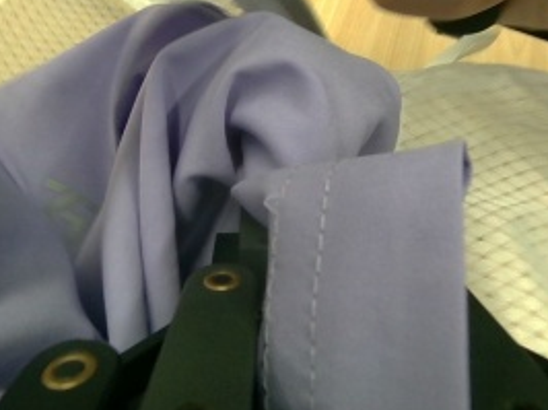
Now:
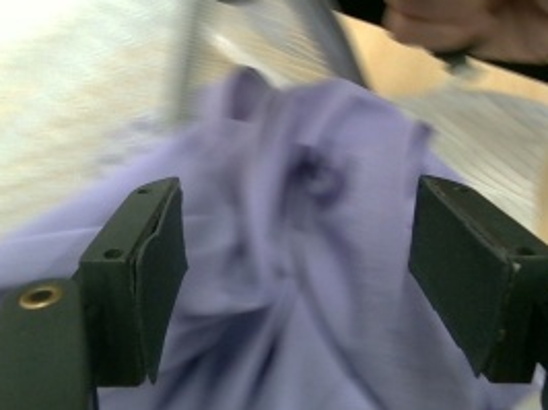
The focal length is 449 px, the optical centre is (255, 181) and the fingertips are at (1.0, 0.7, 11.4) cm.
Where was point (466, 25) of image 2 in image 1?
out of view
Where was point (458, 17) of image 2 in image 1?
out of view
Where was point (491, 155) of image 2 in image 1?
[508, 153]
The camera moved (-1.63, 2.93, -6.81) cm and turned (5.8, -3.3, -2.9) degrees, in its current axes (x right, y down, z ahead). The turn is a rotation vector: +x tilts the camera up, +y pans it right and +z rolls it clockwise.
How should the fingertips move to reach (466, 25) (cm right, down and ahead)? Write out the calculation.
Same point in image 1: out of view, so can't triangulate
Depth ≈ 19.2 cm
Right of the camera = (x - centre x) · depth / focal length = (466 - 255) · 19.2 / 449 = 9.0 cm
Down from the camera = (y - centre y) · depth / focal length = (25 - 181) · 19.2 / 449 = -6.7 cm
From the fingertips = (right, down, depth) - fingertips = (9.0, -6.7, 19.2) - (1.0, 0.7, 11.4) = (8.0, -7.4, 7.8) cm
Between the fingers? no
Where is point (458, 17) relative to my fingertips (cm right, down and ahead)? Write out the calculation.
Same point in image 1: out of view, so can't triangulate
Depth ≈ 18.9 cm
Right of the camera = (x - centre x) · depth / focal length = (458 - 255) · 18.9 / 449 = 8.5 cm
Down from the camera = (y - centre y) · depth / focal length = (17 - 181) · 18.9 / 449 = -6.9 cm
From the fingertips = (right, down, depth) - fingertips = (8.5, -6.9, 18.9) - (1.0, 0.7, 11.4) = (7.5, -7.6, 7.5) cm
Between the fingers? no
